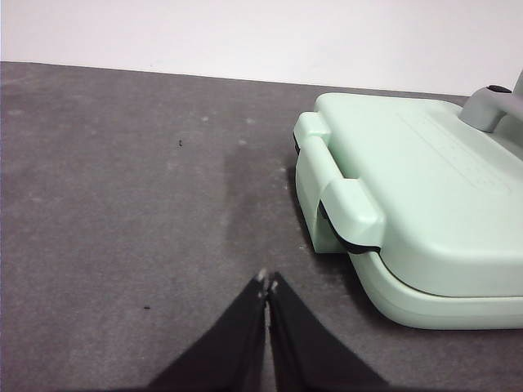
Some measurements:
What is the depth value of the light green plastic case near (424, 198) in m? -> 0.235m.
